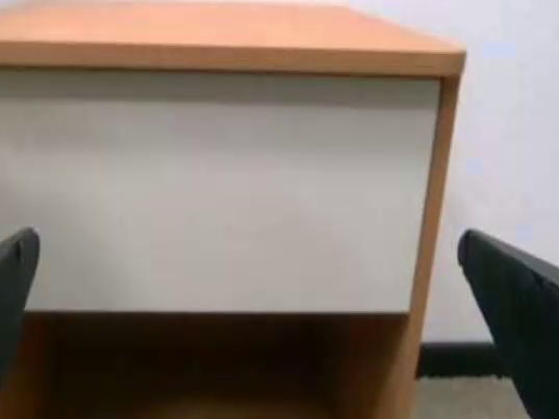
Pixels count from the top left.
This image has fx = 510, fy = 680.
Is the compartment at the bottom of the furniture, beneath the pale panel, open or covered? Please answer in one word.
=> Open
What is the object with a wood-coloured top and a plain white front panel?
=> It is a small cabinet or nightstand.
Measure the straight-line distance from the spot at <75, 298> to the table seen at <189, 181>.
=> 11.7 centimetres.
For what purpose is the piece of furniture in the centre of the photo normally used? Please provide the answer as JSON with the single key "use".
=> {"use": "storing items"}
